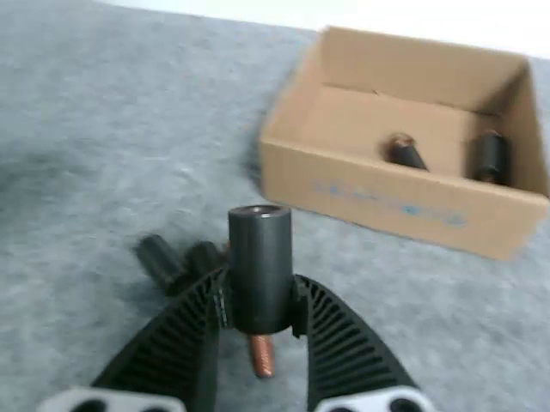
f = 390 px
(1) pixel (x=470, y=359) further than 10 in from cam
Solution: No
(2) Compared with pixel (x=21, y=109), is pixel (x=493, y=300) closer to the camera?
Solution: Yes
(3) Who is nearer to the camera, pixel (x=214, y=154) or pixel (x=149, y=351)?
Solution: Pixel (x=149, y=351)
